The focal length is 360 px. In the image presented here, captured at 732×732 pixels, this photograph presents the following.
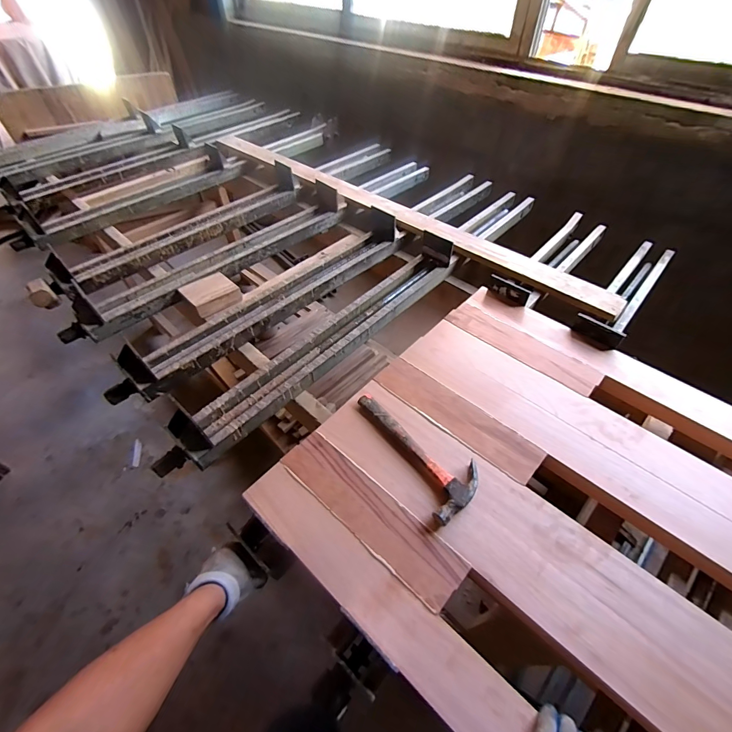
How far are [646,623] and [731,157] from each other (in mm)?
1353

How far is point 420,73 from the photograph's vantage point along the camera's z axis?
1669mm

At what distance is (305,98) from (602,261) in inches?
70.51

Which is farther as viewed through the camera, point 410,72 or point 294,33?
point 294,33

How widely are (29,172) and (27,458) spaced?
1402mm

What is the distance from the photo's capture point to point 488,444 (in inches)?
27.57

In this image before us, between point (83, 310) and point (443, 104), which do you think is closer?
point (83, 310)

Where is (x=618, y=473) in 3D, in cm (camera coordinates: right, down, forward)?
(46.5, 20.0, 65.0)

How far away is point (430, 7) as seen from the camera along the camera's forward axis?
1694 mm

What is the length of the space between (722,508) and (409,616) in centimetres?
56.0

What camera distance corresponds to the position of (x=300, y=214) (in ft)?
4.61

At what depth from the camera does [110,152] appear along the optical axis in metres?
2.00

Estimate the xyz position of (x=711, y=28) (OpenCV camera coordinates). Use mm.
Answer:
(1037, -1008, 1109)

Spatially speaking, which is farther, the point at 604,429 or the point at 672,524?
the point at 604,429

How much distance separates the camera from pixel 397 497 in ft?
2.10

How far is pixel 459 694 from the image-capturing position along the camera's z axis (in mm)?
467

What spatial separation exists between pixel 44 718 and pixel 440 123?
206.6cm

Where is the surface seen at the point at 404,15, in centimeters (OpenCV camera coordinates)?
(18.2, -163.7, 176.2)

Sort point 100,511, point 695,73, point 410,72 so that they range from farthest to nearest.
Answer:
point 410,72 → point 100,511 → point 695,73

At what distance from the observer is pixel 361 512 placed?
2.063 ft

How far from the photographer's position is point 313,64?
2.02m

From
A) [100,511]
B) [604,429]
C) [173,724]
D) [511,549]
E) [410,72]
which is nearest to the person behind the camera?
[511,549]

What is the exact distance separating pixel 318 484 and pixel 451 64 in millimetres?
1800
